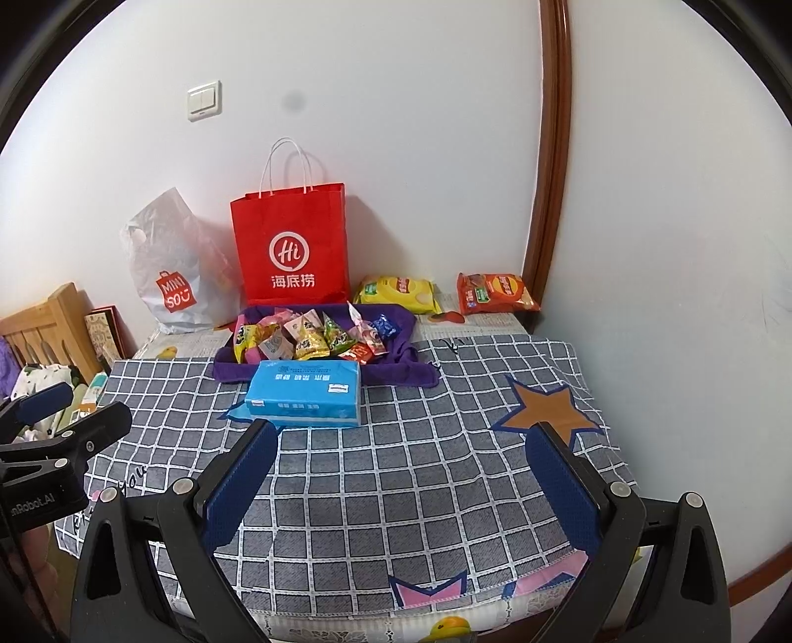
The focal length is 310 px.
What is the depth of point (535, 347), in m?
0.574
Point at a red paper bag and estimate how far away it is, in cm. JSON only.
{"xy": [290, 235], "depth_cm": 54.1}
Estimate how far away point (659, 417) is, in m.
0.347
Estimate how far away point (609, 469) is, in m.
0.333
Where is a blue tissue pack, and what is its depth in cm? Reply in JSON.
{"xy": [287, 391], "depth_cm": 38.0}
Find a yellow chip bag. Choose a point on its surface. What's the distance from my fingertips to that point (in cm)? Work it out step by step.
Where the fingertips would meet: at (404, 421), depth: about 12.9 cm
Yellow chip bag: at (411, 293), depth: about 66.9 cm
Forward = object depth - fingertip depth = 66.9 - 12.9 = 54.0 cm
Right of the fingertips: about 2.0 cm
Down from the fingertips: about -13.2 cm
Straight-line distance = sqrt(forward^2 + right^2 + down^2) = sqrt(54.0^2 + 2.0^2 + (-13.2)^2) = 55.6 cm
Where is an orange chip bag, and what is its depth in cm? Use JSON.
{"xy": [482, 293], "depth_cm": 68.6}
